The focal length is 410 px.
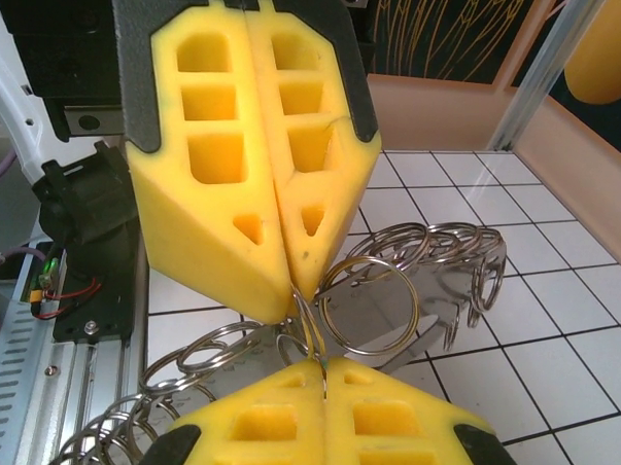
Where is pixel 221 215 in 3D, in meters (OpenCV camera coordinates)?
(-0.016, -0.003, 0.072)

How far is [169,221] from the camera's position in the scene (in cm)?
7.6

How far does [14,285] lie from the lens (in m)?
0.437

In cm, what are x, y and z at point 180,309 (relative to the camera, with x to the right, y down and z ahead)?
(-14.2, 8.4, 44.8)

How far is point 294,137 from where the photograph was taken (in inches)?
3.28

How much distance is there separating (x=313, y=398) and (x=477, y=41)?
2.650 ft

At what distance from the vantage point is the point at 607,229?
0.699 metres

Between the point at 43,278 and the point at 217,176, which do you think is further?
the point at 43,278

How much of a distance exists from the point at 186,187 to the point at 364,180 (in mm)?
36

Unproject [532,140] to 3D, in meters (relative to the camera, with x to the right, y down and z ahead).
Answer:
(0.469, -0.194, 0.845)

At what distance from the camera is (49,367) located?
1.228ft

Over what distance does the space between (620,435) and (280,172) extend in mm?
540

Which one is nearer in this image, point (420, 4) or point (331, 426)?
point (331, 426)

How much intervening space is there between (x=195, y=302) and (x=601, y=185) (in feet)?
2.327

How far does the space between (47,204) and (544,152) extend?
858 millimetres

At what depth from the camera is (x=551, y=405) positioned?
0.441 meters

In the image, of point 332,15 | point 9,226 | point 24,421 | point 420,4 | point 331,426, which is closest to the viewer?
point 331,426

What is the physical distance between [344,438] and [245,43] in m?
0.077

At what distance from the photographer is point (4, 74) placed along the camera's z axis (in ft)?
1.091

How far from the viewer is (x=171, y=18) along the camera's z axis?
82 mm

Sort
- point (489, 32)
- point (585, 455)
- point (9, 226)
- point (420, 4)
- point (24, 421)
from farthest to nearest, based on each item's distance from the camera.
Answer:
point (489, 32) > point (420, 4) > point (9, 226) > point (585, 455) > point (24, 421)

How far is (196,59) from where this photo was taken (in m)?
0.085
